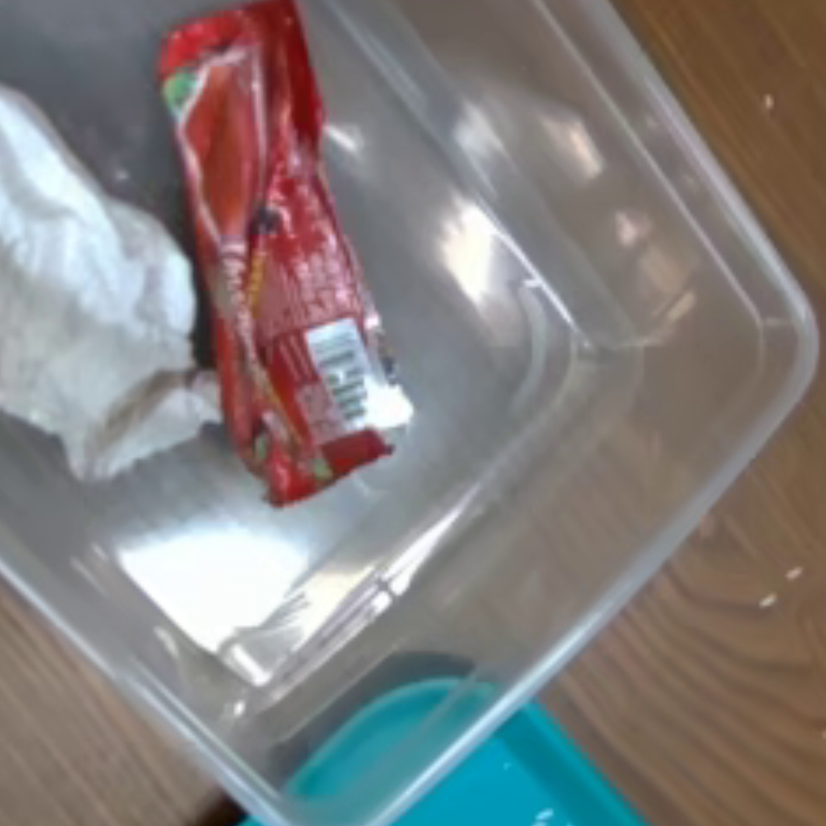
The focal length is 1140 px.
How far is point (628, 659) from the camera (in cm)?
39.9
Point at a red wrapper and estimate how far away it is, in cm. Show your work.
Position in the image: (306, 379)
Edges: (204, 18), (336, 479)
Apparent size = √((336 − 204)² + (479 − 18)²) = 480 px
Real size ≈ 13.2 cm
Distance = focal length × real size ÷ apparent size = 1140 × 13.2 ÷ 480 = 31.4 cm
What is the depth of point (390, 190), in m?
0.36
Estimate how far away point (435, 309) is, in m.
0.36
